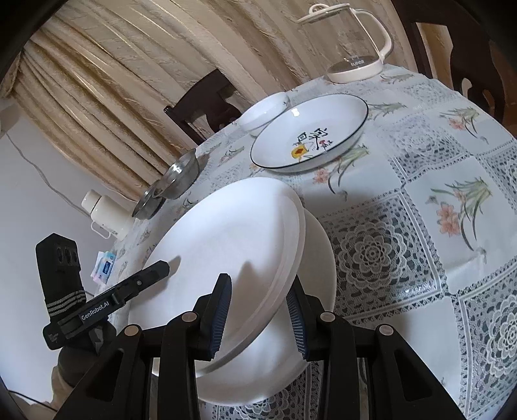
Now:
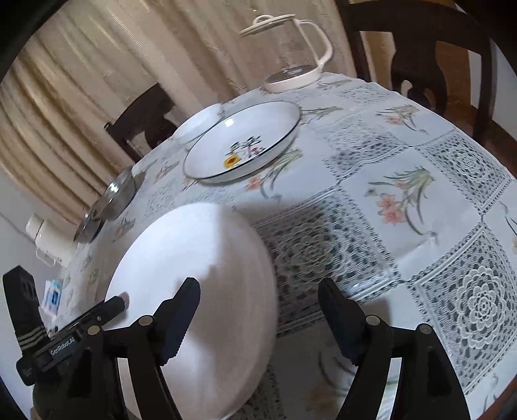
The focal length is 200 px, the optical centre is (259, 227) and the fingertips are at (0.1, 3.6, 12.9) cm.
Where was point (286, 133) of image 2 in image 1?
[355, 129]
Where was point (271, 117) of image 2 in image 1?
[338, 110]
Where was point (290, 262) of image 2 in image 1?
[351, 259]
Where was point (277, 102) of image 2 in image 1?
[343, 95]
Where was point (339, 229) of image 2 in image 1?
[399, 233]
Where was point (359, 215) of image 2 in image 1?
[419, 221]
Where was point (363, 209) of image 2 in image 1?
[423, 215]
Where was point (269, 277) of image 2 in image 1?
[330, 271]
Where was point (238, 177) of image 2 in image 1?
[306, 169]
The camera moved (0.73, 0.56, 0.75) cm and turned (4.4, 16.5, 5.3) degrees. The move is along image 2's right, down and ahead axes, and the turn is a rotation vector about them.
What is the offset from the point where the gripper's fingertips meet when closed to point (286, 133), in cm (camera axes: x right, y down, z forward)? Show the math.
Same point in image 1: (355, 129)
Lens distortion: too large to triangulate
Depth ≈ 24.3 cm
Right of the camera ≈ 3.5 cm
Down from the camera ≈ -12.4 cm
Offset = (right, down, depth) - fingertips = (3.5, -12.4, 24.3) - (0.1, 3.6, 12.9) = (3.4, -16.0, 11.4) cm
Is that point where the fingertips would close? no
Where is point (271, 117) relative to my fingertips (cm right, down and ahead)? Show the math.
Same point in image 1: (338, 110)
Lens distortion: too large to triangulate
Depth ≈ 26.4 cm
Right of the camera ≈ 1.8 cm
Down from the camera ≈ -16.4 cm
Offset = (right, down, depth) - fingertips = (1.8, -16.4, 26.4) - (0.1, 3.6, 12.9) = (1.7, -20.0, 13.5) cm
Is that point where the fingertips would close? no
